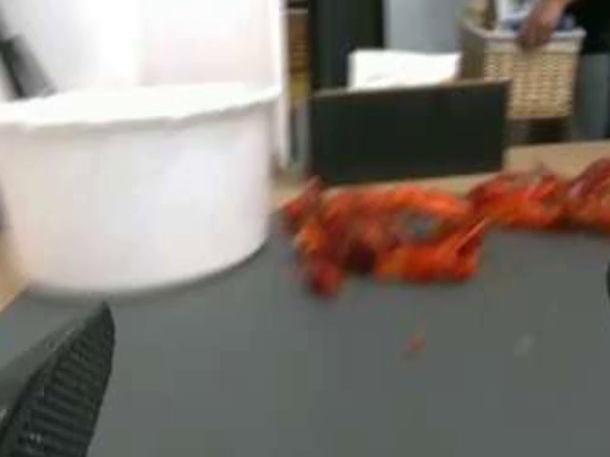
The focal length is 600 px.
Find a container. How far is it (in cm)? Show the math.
Position in the image: (135, 190)
Edges: (0, 199), (269, 180)
Apparent size = √((269 − 0)² + (199 − 180)²) = 270 px
Real size ≈ 17.9 cm
Distance = focal length × real size / apparent size = 600 × 17.9 / 270 = 39.8 cm
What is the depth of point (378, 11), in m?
2.50
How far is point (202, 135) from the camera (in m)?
0.37
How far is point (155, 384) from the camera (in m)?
0.28
